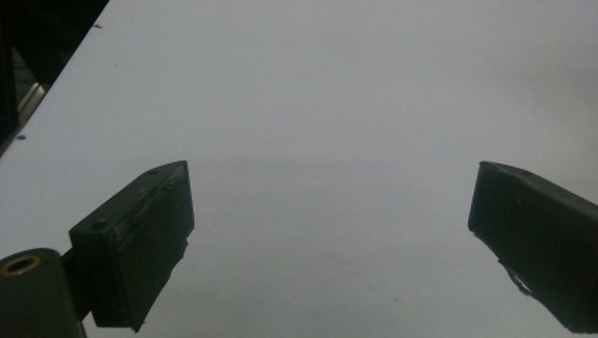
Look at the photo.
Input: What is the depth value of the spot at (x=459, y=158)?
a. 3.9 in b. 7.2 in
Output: b. 7.2 in
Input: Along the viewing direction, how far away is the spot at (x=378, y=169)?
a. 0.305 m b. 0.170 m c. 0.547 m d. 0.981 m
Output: b. 0.170 m
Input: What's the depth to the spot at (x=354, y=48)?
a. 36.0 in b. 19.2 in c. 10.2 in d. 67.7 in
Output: c. 10.2 in
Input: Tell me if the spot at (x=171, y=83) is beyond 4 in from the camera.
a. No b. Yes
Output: b. Yes
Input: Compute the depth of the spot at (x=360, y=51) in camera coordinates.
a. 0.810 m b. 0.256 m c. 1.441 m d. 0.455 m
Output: b. 0.256 m
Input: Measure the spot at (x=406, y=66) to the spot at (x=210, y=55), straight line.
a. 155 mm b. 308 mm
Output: a. 155 mm
